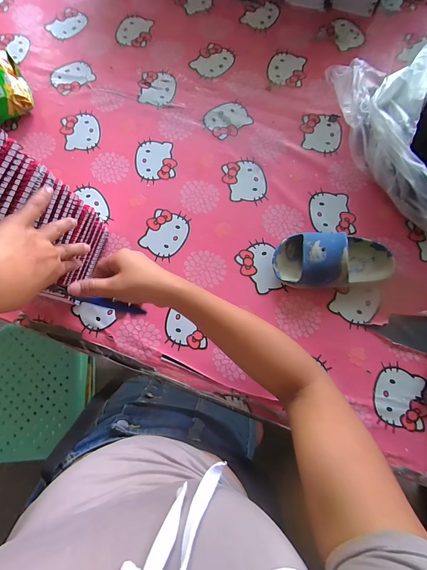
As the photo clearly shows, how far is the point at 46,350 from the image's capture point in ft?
2.23

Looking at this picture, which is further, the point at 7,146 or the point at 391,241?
the point at 391,241

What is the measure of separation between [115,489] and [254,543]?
13.1cm

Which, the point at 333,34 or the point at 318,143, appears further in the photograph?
the point at 333,34

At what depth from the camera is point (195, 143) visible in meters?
0.49

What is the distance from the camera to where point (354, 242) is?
16.69 inches

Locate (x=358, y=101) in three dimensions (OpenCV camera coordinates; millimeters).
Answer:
(228, -288, 425)

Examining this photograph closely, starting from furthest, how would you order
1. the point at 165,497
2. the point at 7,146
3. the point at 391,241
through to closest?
the point at 391,241 > the point at 7,146 > the point at 165,497

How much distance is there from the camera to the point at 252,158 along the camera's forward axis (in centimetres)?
48.3

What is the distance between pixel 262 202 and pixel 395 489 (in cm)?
39.6

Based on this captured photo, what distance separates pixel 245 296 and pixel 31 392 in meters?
0.60

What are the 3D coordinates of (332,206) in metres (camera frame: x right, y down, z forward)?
(0.199, -0.132, 0.455)

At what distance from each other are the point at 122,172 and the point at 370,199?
42.7 centimetres

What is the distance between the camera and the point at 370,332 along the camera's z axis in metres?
0.41

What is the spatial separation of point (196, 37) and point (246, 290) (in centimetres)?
54.6

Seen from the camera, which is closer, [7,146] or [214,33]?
[7,146]

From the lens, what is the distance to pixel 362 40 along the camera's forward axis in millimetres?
540

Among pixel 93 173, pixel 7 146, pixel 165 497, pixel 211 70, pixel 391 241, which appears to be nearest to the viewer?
pixel 165 497

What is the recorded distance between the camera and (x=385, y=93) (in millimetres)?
403

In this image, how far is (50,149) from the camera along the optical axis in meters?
0.50

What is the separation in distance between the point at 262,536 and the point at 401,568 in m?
0.08

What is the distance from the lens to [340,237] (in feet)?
1.24

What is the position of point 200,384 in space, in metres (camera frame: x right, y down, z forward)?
(-0.019, 0.146, 0.396)
